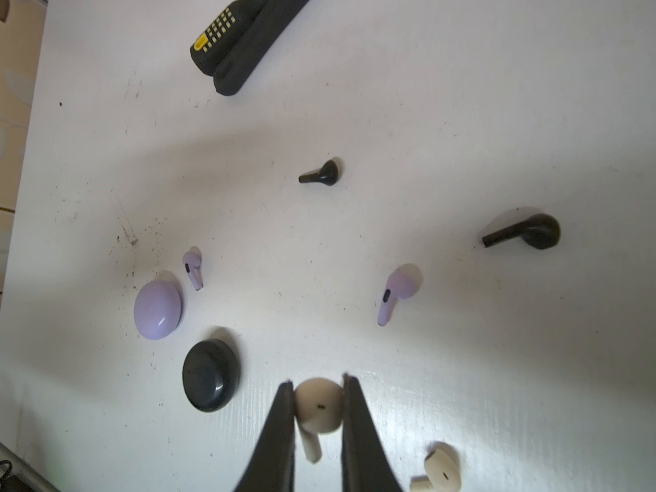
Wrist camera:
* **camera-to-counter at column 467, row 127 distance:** 16.5 cm
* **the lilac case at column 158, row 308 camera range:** 23.4 cm
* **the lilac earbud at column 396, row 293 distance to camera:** 16.4 cm
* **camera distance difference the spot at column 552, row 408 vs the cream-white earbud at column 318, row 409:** 5.5 cm
